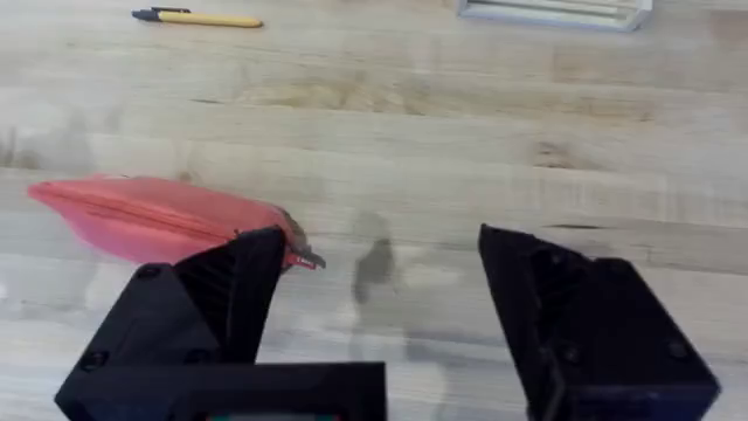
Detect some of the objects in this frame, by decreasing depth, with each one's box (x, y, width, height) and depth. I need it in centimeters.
yellow pen: [132, 7, 131, 21]; 47.3 cm
red zipper pouch: [28, 177, 289, 92]; 36.1 cm

